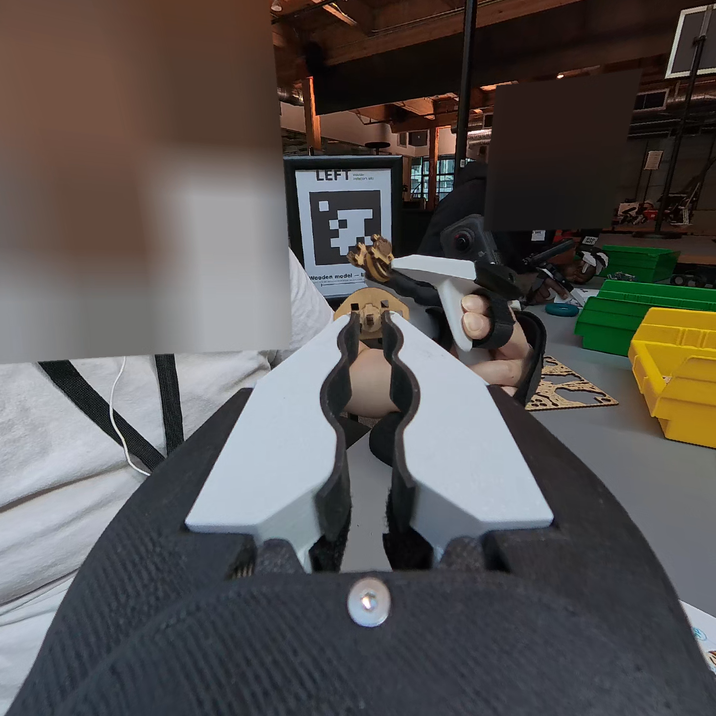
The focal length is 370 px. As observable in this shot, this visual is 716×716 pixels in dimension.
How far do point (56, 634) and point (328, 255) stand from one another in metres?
0.80

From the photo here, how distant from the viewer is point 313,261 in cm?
81.1

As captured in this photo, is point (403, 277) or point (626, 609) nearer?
point (626, 609)

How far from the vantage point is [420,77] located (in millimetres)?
4630

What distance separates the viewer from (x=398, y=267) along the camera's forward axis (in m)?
0.21

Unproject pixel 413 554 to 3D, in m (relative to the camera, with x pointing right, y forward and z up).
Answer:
(0.042, 0.274, -0.144)

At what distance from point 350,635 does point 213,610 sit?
0.02 metres

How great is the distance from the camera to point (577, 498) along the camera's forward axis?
6.7cm

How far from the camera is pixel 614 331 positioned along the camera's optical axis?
0.62m

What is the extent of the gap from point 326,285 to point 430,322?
59.0 centimetres

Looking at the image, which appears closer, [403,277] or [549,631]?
[549,631]

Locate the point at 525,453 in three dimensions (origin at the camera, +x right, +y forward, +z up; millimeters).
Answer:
(35, 76, -20)

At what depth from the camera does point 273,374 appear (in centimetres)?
10.1

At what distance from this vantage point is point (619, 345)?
0.63m

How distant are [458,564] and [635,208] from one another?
4.87m

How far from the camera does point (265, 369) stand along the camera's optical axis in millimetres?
437

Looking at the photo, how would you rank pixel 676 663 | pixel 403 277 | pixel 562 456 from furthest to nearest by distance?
pixel 403 277
pixel 562 456
pixel 676 663

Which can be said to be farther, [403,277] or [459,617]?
[403,277]

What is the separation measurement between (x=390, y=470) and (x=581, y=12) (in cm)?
552.6

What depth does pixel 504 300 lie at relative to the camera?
0.813 feet

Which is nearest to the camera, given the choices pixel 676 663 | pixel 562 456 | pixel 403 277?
pixel 676 663

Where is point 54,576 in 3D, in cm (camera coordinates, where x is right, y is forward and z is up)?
(-21.6, 28.2, -15.6)

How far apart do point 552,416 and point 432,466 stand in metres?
0.44
